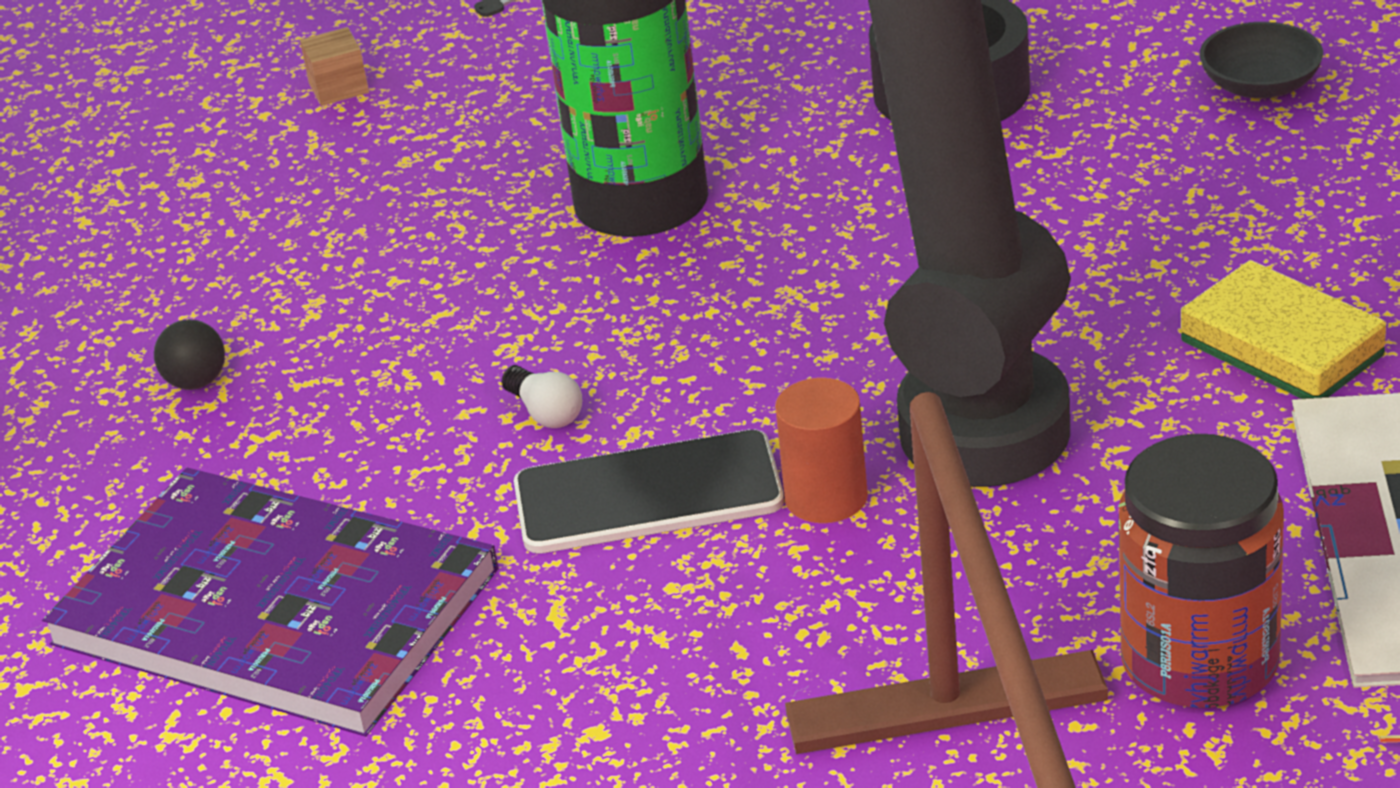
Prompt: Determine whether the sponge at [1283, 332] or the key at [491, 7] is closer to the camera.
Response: sponge

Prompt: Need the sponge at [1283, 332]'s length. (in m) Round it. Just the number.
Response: 0.1

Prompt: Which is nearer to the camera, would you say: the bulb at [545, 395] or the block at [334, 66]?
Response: bulb

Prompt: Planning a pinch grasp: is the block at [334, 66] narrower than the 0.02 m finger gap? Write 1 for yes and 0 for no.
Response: 0

